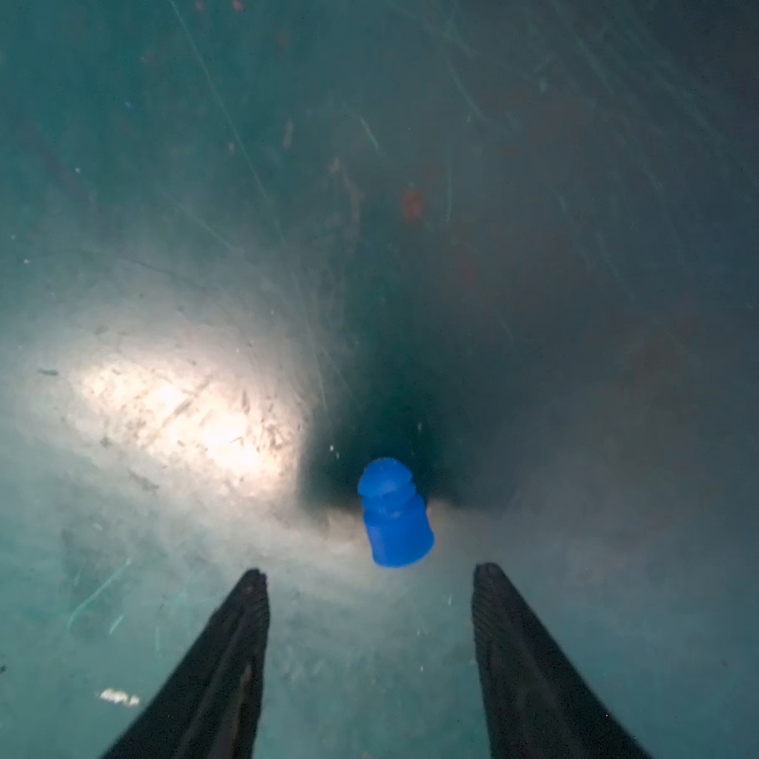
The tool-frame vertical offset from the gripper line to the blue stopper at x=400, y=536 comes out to 6 millimeters up.
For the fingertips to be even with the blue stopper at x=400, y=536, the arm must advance 11 millimeters.
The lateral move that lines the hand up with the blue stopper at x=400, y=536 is 9 millimeters to the right.
